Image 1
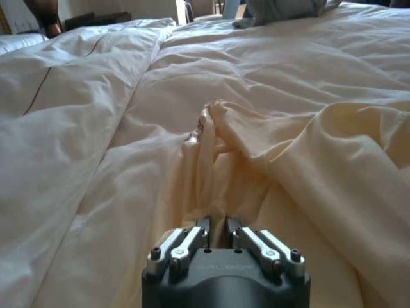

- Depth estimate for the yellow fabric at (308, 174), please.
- roughly 17.9 centimetres
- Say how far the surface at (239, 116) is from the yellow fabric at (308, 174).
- roughly 14.7 centimetres
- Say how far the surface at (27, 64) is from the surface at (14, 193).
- roughly 39.2 centimetres
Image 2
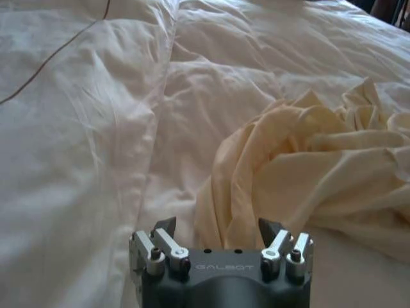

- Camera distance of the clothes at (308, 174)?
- roughly 24.9 centimetres
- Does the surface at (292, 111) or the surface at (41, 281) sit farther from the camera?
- the surface at (292, 111)
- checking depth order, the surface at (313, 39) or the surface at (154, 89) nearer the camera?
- the surface at (154, 89)
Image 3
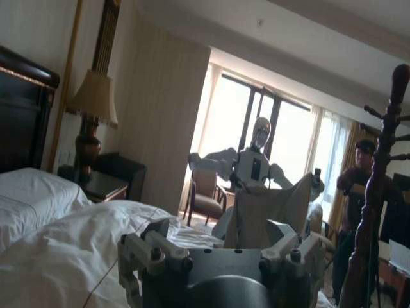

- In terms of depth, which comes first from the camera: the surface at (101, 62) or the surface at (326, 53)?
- the surface at (101, 62)
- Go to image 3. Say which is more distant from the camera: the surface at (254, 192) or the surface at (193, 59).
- the surface at (193, 59)
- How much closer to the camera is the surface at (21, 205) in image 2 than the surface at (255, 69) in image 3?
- 341.0 centimetres
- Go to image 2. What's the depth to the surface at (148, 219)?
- roughly 24.0 centimetres
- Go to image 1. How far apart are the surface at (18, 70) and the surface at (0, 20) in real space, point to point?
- roughly 144.8 centimetres
